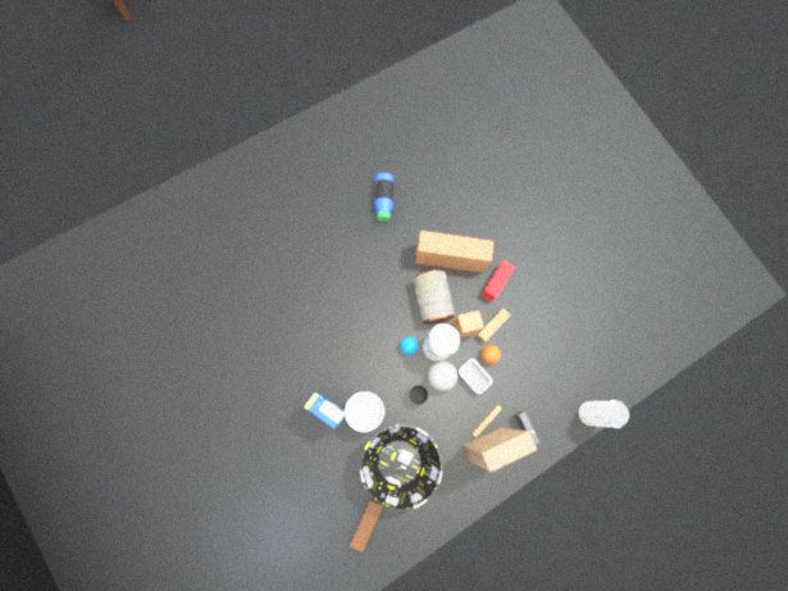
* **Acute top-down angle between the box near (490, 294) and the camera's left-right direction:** 57 deg
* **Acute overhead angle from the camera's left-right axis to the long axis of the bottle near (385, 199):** 89 deg
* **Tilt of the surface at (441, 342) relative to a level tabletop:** 1 deg
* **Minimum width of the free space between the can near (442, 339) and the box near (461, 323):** 1.4 cm
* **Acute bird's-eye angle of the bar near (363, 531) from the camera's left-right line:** 65 deg
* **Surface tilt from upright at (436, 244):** 90 deg
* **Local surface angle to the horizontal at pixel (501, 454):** 1 deg
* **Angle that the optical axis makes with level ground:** 76 deg
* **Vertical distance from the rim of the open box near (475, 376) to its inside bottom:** 2.1 cm
